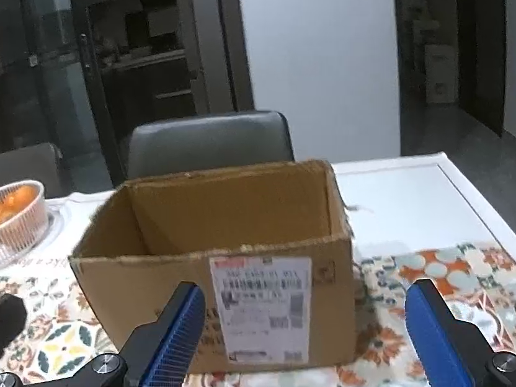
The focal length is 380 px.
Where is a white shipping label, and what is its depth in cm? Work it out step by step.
Location: (262, 294)
Endpoints: (218, 310), (309, 310)
Apparent size = 309 - 218 = 91 px
True size ~ 7.2 cm
Depth = focal length * true size / apparent size = 380 * 7.2 / 91 = 30.1 cm
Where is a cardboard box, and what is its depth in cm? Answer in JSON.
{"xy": [262, 227], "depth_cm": 41.7}
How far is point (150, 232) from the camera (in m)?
0.416
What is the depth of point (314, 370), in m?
0.329
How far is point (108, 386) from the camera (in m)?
0.066
